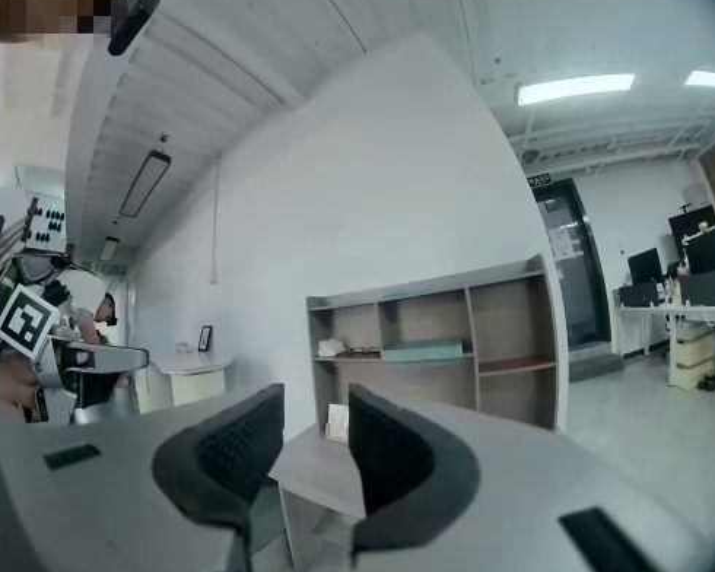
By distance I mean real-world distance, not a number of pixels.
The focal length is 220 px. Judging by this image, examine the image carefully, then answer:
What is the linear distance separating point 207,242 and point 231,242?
0.38 m

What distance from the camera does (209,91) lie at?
1.03m

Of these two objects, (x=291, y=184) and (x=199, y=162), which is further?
(x=199, y=162)

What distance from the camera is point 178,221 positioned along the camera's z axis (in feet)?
6.35

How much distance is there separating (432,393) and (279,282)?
92.4 centimetres

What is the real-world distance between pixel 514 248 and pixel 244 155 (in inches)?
74.01

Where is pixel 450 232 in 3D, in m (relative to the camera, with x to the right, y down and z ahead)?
(0.363, -0.203, 0.836)

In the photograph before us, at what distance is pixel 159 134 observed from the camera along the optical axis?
1167 mm

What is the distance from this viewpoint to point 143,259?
2.53 metres

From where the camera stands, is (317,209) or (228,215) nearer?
(317,209)

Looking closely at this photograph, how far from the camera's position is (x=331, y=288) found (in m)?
1.03

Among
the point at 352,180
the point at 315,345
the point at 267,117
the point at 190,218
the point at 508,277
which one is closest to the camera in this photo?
the point at 508,277

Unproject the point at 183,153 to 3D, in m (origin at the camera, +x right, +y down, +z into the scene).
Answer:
(-1.590, -1.266, 1.466)

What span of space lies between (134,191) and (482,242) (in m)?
2.60

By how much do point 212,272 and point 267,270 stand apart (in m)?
0.66

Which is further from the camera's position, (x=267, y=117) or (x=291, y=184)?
(x=267, y=117)

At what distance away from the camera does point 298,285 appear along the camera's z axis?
1113 mm

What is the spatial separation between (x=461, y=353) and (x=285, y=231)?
1.04m

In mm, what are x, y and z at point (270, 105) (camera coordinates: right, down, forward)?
(-626, -1434, 1342)

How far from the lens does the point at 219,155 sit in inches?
65.00

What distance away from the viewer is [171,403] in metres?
1.11

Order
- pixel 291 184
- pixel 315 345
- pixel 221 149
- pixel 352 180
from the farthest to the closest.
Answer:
pixel 221 149 > pixel 291 184 > pixel 352 180 > pixel 315 345

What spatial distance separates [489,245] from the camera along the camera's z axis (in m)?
0.77
